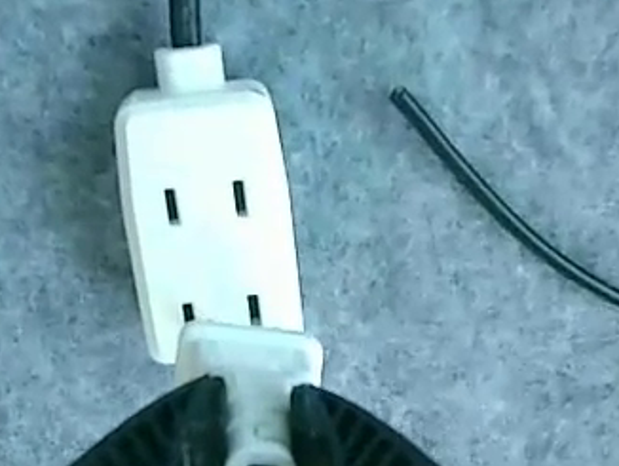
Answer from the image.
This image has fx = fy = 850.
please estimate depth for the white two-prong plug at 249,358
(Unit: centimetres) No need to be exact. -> Roughly 13 cm.
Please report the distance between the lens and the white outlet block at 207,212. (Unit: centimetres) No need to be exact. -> Roughly 15 cm.
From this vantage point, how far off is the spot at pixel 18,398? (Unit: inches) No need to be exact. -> Roughly 7 in.
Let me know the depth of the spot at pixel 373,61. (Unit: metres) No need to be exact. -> Roughly 0.16 m.
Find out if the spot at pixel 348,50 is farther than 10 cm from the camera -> Yep.
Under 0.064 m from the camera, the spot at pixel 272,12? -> Nope.
